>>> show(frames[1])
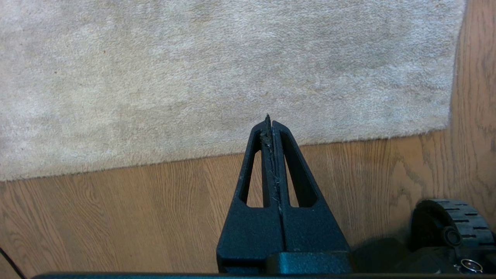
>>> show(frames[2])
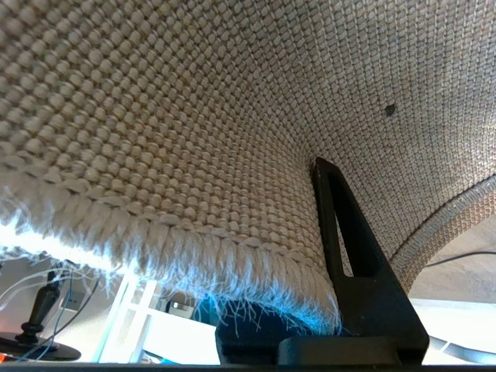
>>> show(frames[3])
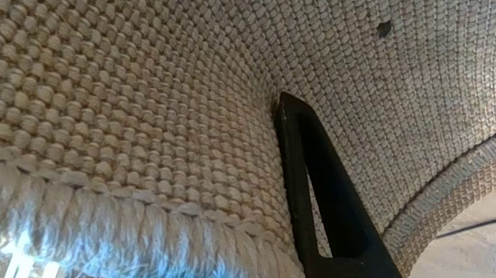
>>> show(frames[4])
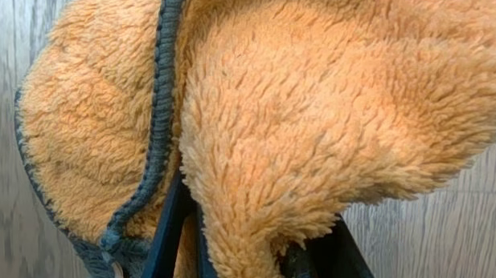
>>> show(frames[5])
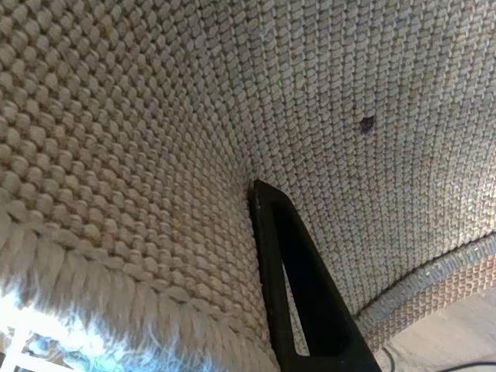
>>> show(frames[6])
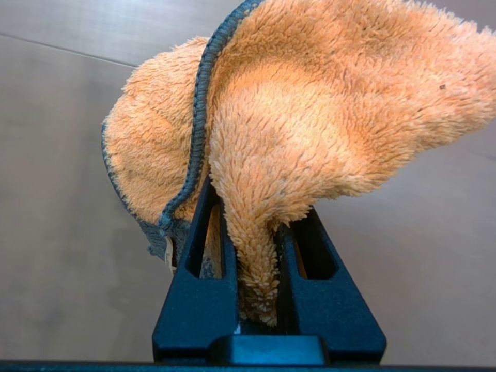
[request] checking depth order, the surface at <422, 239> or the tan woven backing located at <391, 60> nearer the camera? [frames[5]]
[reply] the tan woven backing located at <391, 60>
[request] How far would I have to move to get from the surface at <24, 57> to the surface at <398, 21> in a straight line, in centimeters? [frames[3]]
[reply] 9.8 cm
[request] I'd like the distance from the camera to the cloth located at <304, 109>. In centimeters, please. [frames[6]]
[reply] 9.5 cm
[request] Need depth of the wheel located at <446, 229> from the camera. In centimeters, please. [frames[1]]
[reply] 35.6 cm
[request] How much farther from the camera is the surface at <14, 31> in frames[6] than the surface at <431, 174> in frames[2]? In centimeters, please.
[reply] 8.7 cm
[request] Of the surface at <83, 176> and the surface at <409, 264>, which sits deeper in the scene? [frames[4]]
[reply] the surface at <409, 264>
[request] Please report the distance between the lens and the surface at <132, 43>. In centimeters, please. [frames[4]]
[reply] 12.0 cm
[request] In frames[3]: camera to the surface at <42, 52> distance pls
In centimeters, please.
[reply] 7.0 cm
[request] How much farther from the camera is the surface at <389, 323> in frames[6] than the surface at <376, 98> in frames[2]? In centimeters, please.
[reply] 16.3 cm
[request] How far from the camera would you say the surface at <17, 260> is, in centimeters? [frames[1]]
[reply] 62.8 cm
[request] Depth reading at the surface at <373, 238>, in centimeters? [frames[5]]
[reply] 14.9 cm
